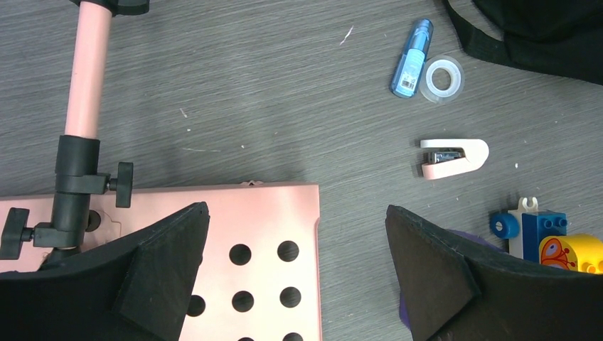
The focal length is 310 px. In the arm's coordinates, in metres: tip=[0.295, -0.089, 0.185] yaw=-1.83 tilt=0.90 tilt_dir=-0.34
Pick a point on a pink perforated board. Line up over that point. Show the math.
Pink perforated board: pixel (270, 220)
Going straight down, the gripper lands at: (283, 195)
Offset right in the picture ≈ -0.012 m
Offset up in the picture ≈ -0.023 m
Picture right, in the arm's axes = (cos(yaw), sin(yaw)) = (cos(-1.83), sin(-1.83)) = (-0.256, -0.967)
Picture up, in the arm's axes = (-sin(yaw), cos(yaw)) = (0.967, -0.256)
Move = offset right × picture right + offset up × picture up = -0.012 × (-0.256, -0.967) + (-0.023) × (0.967, -0.256) = (-0.019, 0.017) m
Goal = tip + move = (0.295, -0.089) + (-0.019, 0.017) = (0.276, -0.072) m
Length of the move = √((-0.019)² + 0.017²) = 0.025 m
Lined up before the move (within 0.02 m)? 0.025 ≥ 0.02, so no
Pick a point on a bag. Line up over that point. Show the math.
Bag: pixel (547, 28)
Going straight down, the gripper lands at: (283, 195)
Offset right in the picture ≈ 0.251 m
Offset up in the picture ≈ 0.157 m
Picture right, in the arm's axes = (cos(yaw), sin(yaw)) = (cos(-1.83), sin(-1.83)) = (-0.256, -0.967)
Picture up, in the arm's axes = (-sin(yaw), cos(yaw)) = (0.967, -0.256)
Move = offset right × picture right + offset up × picture up = 0.251 × (-0.256, -0.967) + 0.157 × (0.967, -0.256) = (0.088, -0.283) m
Goal = tip + move = (0.295, -0.089) + (0.088, -0.283) = (0.383, -0.372) m
Length of the move = √(0.088² + (-0.283)²) = 0.296 m
Lined up before the move (within 0.02 m)? 0.296 ≥ 0.02, so no
